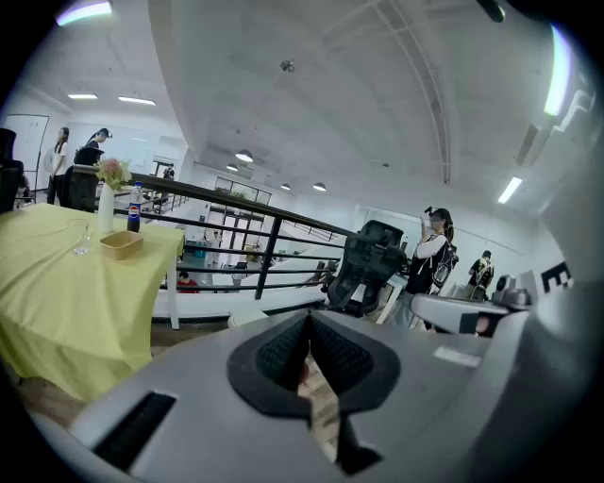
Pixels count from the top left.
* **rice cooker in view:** Nope
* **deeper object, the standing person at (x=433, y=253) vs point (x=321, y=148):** point (x=321, y=148)
